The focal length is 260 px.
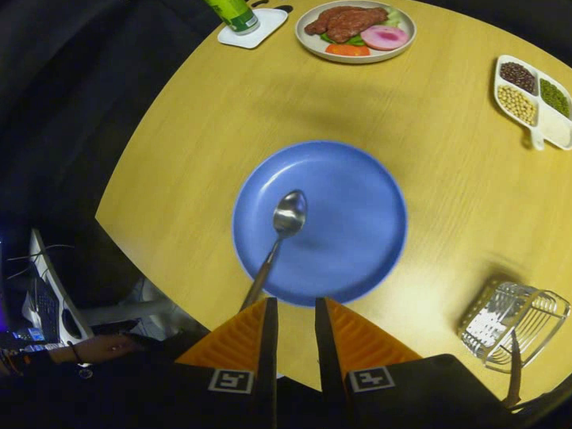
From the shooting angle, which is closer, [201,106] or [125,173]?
[201,106]

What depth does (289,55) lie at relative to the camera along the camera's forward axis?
1.221ft

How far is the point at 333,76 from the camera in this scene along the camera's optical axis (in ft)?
1.113

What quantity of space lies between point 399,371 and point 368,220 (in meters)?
0.235

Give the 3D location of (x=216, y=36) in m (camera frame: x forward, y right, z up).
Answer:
(0.448, -0.169, 0.465)

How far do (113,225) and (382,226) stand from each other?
492mm

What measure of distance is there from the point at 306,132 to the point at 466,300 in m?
0.330

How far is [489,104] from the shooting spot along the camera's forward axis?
254mm

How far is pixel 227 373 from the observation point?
0.227 ft

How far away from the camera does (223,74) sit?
413 mm

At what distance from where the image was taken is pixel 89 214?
86.3 cm

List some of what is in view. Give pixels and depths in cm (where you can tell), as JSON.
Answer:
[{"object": "blue plate", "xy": [362, 184], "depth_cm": 29.5}, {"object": "spoon", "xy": [282, 232], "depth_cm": 31.9}, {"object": "fork", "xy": [514, 371]}, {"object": "wire cutlery holder", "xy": [516, 319]}, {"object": "table", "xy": [450, 144], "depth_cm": 27.3}]

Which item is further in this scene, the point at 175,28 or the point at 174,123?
the point at 175,28

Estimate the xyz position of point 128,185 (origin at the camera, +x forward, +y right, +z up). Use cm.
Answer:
(44.7, -31.3, 6.1)

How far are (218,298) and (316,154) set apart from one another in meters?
0.265

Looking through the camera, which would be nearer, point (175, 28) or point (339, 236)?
point (339, 236)

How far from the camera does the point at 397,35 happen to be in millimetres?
298

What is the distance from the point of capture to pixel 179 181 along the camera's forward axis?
1.314 ft
